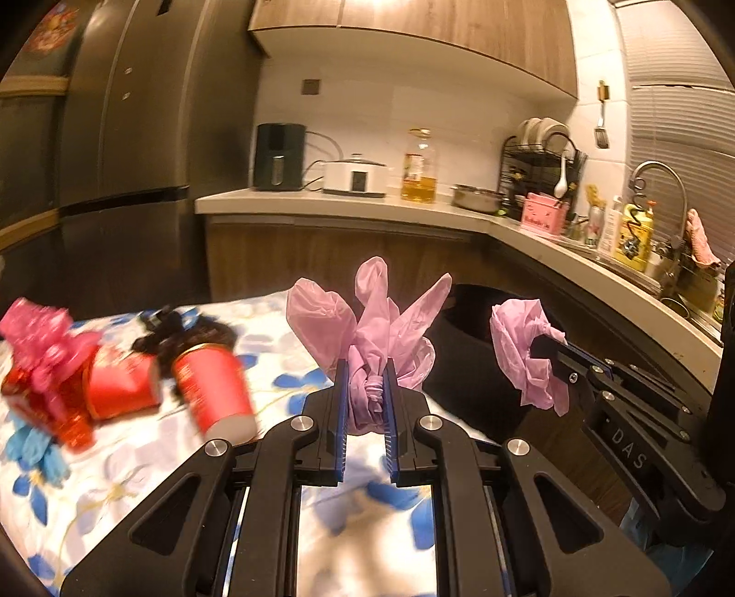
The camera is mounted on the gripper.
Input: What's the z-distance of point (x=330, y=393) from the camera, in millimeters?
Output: 95 millimeters
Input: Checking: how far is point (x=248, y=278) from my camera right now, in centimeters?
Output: 91.6 centimeters
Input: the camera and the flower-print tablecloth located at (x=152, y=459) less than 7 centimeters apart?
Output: no
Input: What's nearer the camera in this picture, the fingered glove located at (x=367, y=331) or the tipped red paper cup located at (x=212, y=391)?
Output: the fingered glove
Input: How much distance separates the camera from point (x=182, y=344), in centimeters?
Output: 26.0 centimeters
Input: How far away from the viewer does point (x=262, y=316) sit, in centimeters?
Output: 47.9 centimeters
